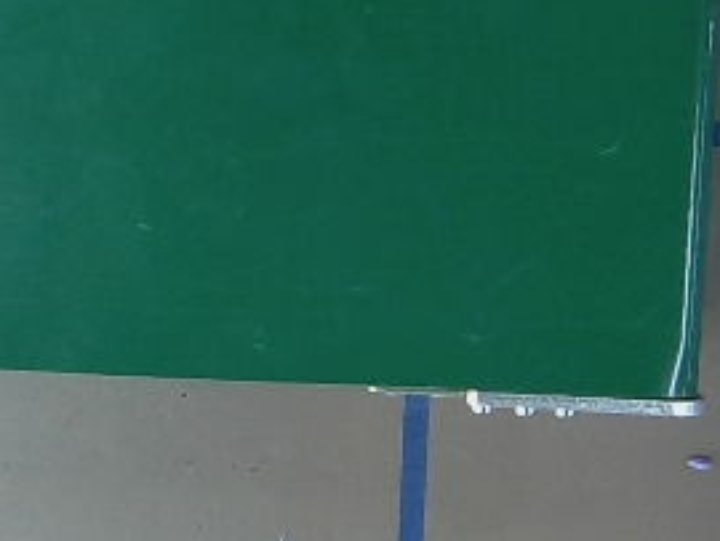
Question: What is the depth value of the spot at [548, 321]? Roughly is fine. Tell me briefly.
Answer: Along the camera's viewing axis, the spot at [548, 321] is 0.42 metres out.

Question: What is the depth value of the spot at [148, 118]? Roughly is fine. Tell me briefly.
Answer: Along the camera's viewing axis, the spot at [148, 118] is 0.41 metres out.

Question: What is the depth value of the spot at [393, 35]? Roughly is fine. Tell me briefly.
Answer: Along the camera's viewing axis, the spot at [393, 35] is 0.41 metres out.

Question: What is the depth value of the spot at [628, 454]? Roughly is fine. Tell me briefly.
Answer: Along the camera's viewing axis, the spot at [628, 454] is 0.50 metres out.

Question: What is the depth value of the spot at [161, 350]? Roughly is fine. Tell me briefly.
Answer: Along the camera's viewing axis, the spot at [161, 350] is 0.42 metres out.

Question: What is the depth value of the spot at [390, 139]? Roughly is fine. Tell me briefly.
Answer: Along the camera's viewing axis, the spot at [390, 139] is 0.41 metres out.

